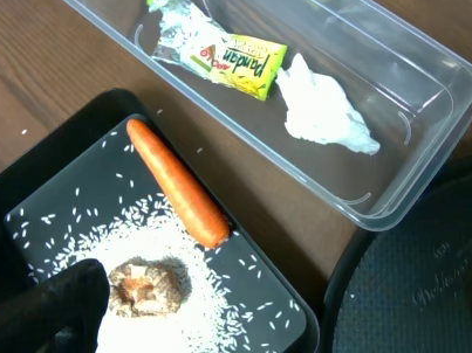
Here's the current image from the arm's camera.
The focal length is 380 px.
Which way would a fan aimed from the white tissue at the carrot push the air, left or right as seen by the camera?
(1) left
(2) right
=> (1) left
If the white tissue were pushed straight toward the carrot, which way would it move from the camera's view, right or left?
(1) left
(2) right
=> (1) left
